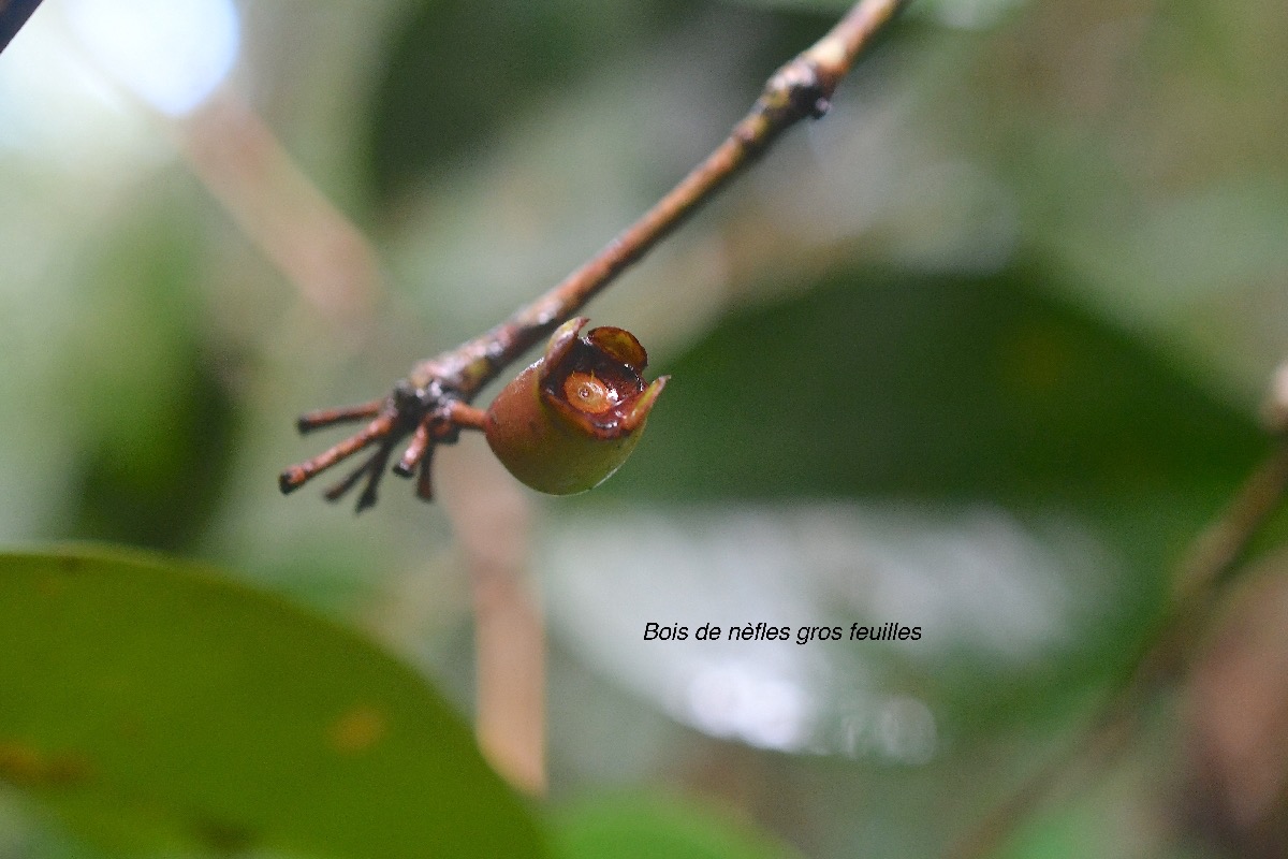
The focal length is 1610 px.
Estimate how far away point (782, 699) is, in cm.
20.3
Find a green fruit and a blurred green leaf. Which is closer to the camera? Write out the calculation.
Green fruit: pixel (573, 410), depth ≈ 10.2 cm
Blurred green leaf: pixel (941, 410), depth ≈ 21.2 cm
Depths: 10.2 < 21.2
Answer: green fruit
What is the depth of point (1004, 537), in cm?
20.8
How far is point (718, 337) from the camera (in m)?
0.22
